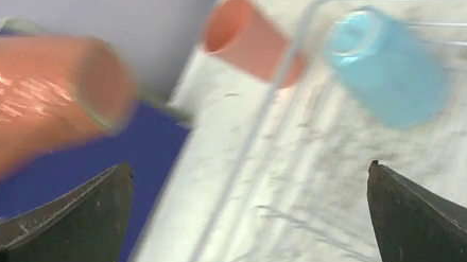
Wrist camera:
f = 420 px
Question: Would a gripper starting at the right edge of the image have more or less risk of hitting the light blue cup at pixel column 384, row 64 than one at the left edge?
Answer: More.

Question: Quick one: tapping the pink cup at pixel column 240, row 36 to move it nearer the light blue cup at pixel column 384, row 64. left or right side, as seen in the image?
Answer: Left.

